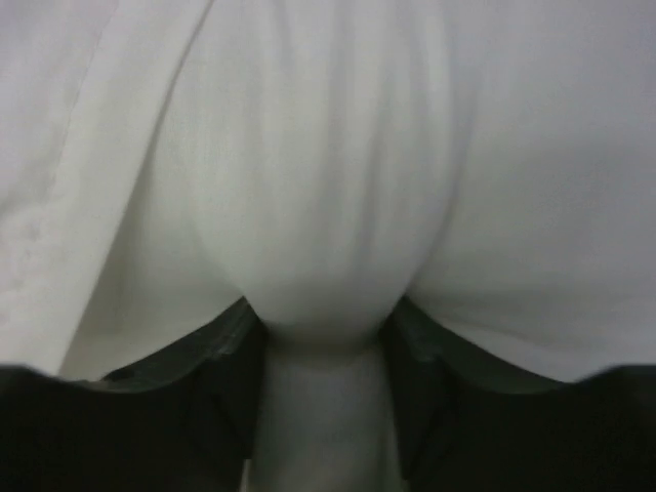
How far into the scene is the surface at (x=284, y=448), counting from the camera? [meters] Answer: 0.116 m
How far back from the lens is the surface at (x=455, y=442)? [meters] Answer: 0.067 m
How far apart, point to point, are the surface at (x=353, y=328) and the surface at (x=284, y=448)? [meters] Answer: 0.040 m
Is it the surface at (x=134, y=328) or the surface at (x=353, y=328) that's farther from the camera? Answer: the surface at (x=134, y=328)
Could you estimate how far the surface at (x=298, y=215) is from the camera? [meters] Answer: 0.121 m
